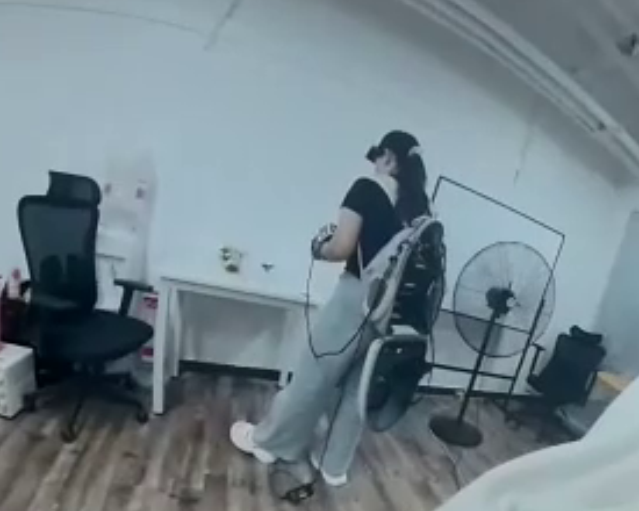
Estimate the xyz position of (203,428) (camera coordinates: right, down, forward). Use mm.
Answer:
(-661, 845, 1798)

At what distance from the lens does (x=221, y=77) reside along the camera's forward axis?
2297mm

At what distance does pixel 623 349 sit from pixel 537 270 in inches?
56.45

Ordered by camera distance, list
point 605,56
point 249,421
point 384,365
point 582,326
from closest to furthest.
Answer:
point 384,365
point 249,421
point 605,56
point 582,326

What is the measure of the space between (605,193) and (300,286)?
295.9 centimetres

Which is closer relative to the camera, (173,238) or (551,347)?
(173,238)

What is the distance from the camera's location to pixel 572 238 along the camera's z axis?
2.712 m

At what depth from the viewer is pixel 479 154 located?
2570 mm

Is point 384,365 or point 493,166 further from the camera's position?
point 493,166

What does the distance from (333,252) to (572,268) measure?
8.500 ft

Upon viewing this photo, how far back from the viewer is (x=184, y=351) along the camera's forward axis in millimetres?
2436

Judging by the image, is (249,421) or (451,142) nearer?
(249,421)

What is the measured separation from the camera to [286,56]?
234.0 cm

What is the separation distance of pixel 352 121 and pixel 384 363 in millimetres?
1712

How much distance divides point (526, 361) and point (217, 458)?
260.8 cm

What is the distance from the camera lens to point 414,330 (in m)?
1.333

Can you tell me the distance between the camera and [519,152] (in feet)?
8.577

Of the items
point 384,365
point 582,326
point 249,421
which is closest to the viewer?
point 384,365

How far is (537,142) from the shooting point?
2.634m

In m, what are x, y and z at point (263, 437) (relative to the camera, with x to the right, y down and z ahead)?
(-0.312, 0.822, 1.592)

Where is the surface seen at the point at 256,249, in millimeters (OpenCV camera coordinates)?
(-398, -41, 2433)

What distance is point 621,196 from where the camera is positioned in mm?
2730

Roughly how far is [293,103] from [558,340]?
9.600ft
